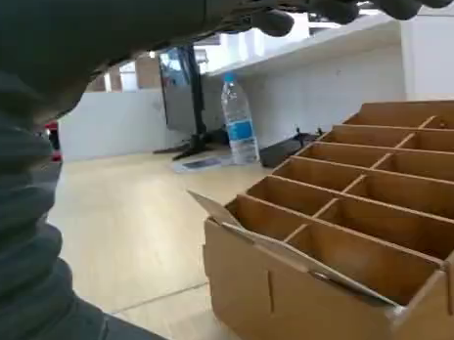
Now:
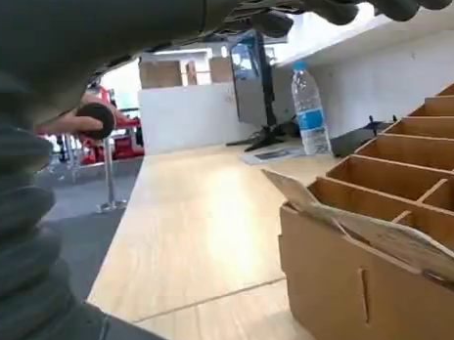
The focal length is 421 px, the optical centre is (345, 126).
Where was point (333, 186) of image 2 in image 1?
[250, 202]
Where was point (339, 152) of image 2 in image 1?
[266, 163]
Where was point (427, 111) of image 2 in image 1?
[333, 137]
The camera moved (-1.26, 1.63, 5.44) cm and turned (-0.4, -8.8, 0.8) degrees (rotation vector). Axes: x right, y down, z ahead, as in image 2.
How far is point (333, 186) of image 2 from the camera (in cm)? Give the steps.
Match in image 1: (250, 202)
Lens distortion: small
With the camera's turn undone = (250, 202) rotated by (0.4, 8.8, -0.8) degrees = (317, 198)
Parallax in x = 317 - 333 = -16 px
Pixels from centre = 317 - 345 = -28 px
Depth = (focal length * move right - pixels from centre * move ahead) / parallax = (421 * (-1.26) - (-28) * 5.44) / (-16) = (-530.46 - (-152.32)) / (-16) = -378.14 / (-16) = 23.6 cm
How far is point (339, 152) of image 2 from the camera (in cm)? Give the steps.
Match in image 1: (266, 163)
Lens distortion: small
With the camera's turn undone = (266, 163) rotated by (0.4, 8.8, -0.8) degrees = (332, 160)
Parallax in y = 160 - 152 = 8 px, too small to triangulate
Depth by eye ~ 84.4 cm
